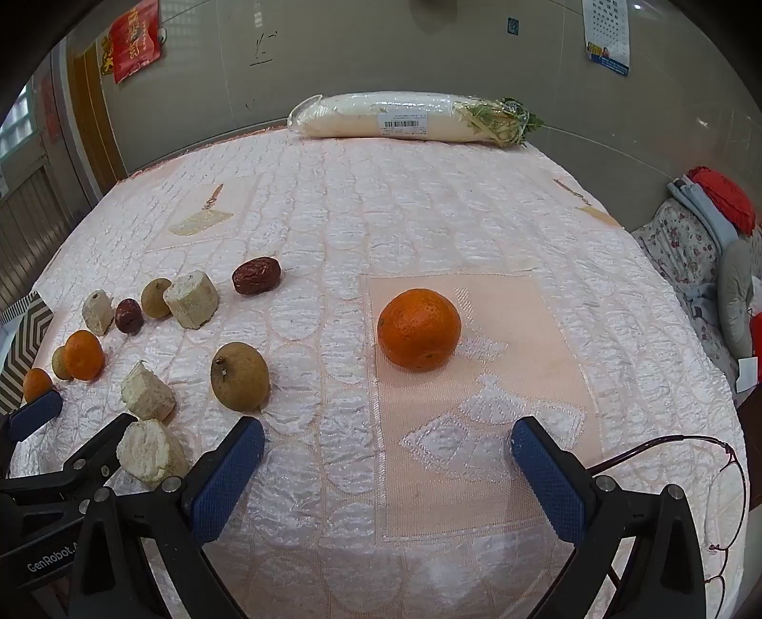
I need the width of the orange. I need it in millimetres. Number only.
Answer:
33
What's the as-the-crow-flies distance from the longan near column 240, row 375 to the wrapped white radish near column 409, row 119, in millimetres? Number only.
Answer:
345
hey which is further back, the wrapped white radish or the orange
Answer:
wrapped white radish
